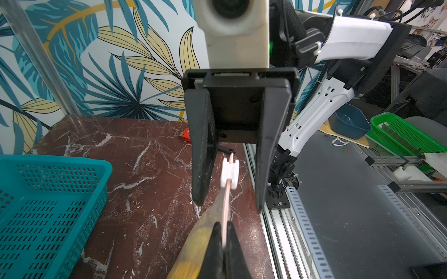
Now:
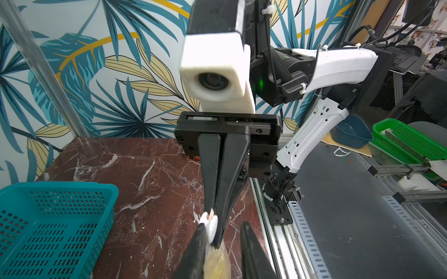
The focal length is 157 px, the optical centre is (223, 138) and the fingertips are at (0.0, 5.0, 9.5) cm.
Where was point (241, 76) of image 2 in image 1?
out of view
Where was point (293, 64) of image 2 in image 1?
[309, 19]
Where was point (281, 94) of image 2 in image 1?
[293, 54]
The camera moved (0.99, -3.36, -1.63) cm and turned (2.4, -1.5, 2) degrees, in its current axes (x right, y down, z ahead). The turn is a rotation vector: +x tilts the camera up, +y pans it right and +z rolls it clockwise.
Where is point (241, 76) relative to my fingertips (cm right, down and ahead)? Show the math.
Match in image 1: out of view, so can't triangulate
Estimated depth ≈ 8.3 cm
Right of the camera ≈ 1.0 cm
Down from the camera ≈ -3.1 cm
Offset = (right, down, depth) − fingertips = (1.0, -3.1, 8.3) − (0.0, 5.0, 9.5) = (1.0, -8.1, -1.2) cm
Between the fingers? no
